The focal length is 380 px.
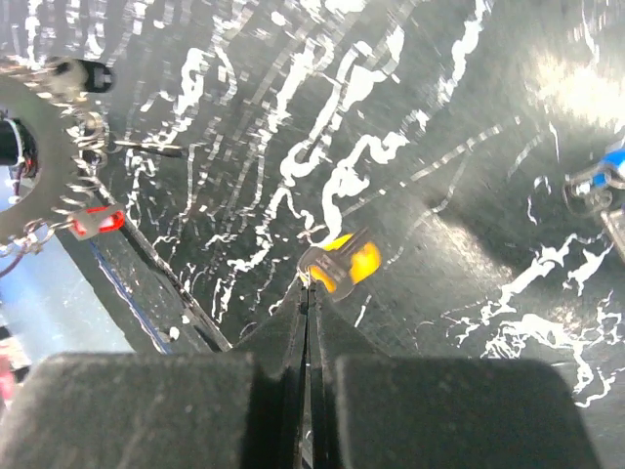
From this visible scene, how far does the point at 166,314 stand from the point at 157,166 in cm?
16.1

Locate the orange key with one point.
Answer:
[349,264]

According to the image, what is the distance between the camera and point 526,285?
0.662 feet

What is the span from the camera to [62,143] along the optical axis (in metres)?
0.281

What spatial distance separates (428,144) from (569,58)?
0.074 meters

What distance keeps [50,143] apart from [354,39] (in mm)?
227

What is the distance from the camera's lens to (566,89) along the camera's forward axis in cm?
17.6

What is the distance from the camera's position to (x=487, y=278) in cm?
21.3

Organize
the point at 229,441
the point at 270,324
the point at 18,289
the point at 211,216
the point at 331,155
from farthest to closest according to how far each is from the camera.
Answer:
the point at 18,289, the point at 211,216, the point at 331,155, the point at 270,324, the point at 229,441

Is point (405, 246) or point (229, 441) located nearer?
point (229, 441)

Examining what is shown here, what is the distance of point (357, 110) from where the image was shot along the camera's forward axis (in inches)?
9.40

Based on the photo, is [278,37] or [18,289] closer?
[278,37]

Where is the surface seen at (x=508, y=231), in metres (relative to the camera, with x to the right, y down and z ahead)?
(0.104, -0.004, 0.202)

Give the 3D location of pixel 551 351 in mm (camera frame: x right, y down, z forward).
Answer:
(126, 60, 201)

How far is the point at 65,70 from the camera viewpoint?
272 mm

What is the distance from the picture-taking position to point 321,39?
244mm

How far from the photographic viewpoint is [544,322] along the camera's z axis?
20.0cm

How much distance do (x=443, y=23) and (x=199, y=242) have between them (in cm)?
26.1
